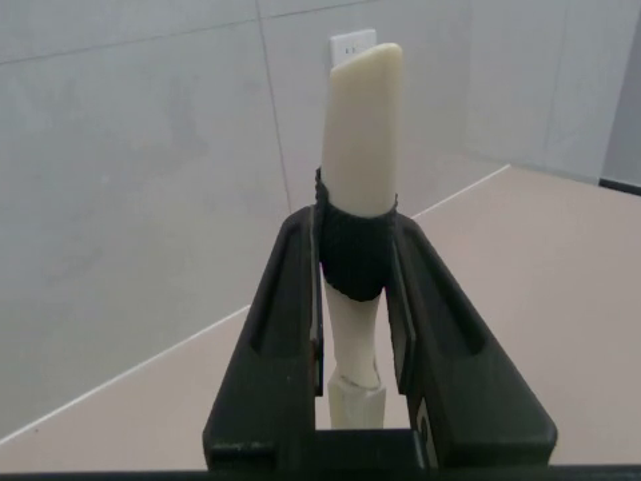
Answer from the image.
Question: Depth check: is the point at 39,239 in front of the point at 55,414 from the camera's point of view? Return JSON.
Answer: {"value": true}

Question: Which one's further back, the point at 242,211 or the point at 155,457? Return JSON.
Answer: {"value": "point at 242,211"}

Question: Of the point at 20,344 and the point at 510,262, is the latter farther from the camera? Return JSON.
Answer: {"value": true}

Question: how far is the point at 155,457 from the point at 39,239 in real life
[cm] Return JSON.
Answer: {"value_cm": 24.1}

Question: Need depth of the point at 561,239 from the camera. [cm] Return JSON.
Answer: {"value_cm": 66.6}

Question: What's the straight distance from the point at 242,211 over to the point at 561,239? [cm] Return JSON.
Answer: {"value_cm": 48.0}

